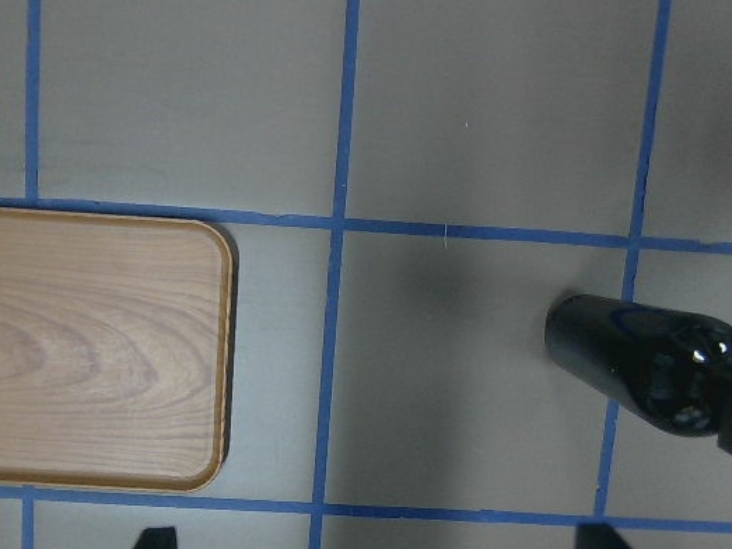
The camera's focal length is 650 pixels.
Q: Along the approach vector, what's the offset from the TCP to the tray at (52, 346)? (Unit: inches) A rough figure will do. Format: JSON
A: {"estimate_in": 14}
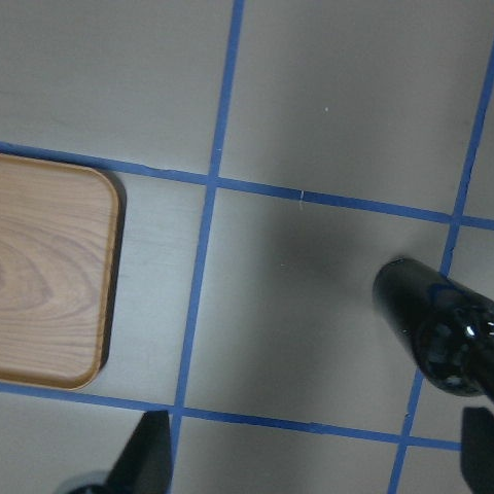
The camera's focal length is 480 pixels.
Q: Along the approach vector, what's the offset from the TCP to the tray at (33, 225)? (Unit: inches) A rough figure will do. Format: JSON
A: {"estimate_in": 12}
